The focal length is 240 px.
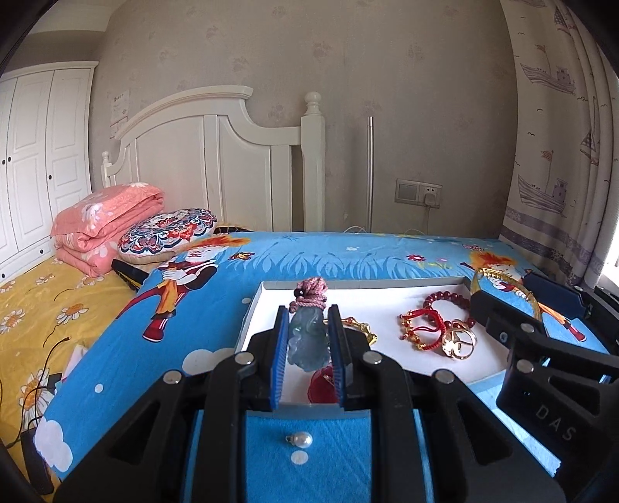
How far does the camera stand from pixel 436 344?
0.21 meters

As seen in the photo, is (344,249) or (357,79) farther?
(357,79)

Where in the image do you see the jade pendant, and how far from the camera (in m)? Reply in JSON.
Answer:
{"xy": [308, 341], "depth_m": 0.114}

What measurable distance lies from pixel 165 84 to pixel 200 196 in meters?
0.72

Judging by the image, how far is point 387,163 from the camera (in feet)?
2.54

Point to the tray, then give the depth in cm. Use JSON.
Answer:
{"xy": [406, 286], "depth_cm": 29.8}

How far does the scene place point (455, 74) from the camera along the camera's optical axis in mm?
555

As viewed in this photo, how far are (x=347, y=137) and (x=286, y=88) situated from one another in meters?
0.31

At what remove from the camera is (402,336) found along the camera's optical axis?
235mm

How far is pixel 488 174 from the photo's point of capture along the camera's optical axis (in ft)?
2.18

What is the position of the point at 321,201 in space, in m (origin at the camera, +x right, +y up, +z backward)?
(0.045, 0.191, -0.836)

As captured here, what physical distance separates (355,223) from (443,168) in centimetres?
39.8

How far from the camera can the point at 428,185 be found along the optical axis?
75.9cm

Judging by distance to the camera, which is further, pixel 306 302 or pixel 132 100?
pixel 132 100

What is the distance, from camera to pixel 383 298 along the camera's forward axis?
293 millimetres

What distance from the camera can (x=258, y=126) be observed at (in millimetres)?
795

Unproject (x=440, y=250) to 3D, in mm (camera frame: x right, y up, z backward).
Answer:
(282, 8, -457)

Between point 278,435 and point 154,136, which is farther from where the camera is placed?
point 154,136

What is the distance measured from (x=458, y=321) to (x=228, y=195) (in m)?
0.94
